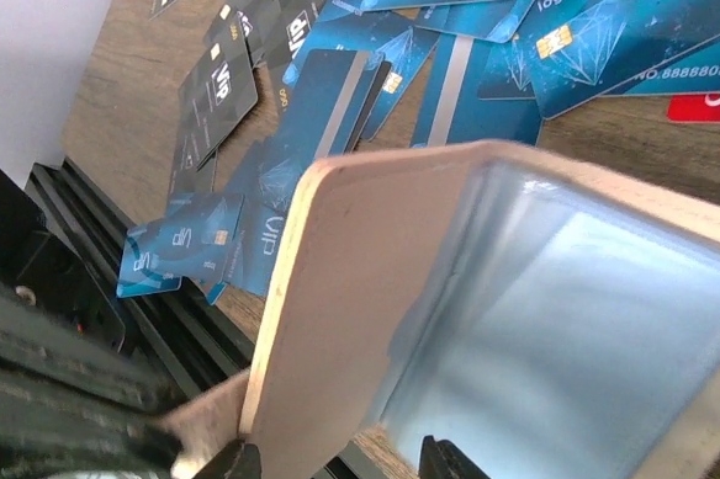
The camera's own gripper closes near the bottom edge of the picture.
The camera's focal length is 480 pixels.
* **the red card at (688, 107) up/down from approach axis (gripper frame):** 63mm up.
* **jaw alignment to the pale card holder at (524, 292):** 53mm right, 14mm up.
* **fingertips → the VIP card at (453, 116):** 149mm.
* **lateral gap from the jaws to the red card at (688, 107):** 100mm right.
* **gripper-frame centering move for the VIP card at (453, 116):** 45mm right, 55mm up.
